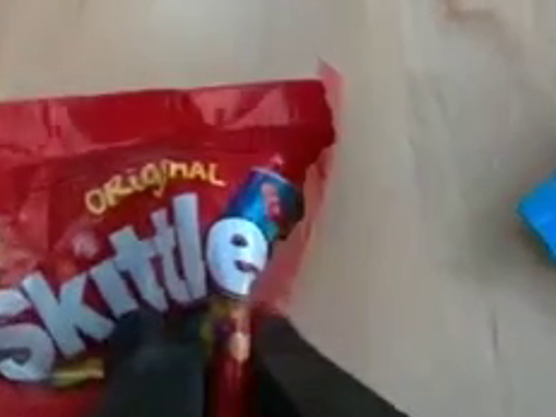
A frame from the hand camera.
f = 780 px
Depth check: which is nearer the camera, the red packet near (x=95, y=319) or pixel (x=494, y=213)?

the red packet near (x=95, y=319)

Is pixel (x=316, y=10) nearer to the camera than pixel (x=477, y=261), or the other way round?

pixel (x=477, y=261)

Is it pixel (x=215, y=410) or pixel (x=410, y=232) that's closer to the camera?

pixel (x=215, y=410)

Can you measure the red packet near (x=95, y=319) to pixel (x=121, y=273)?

7 mm

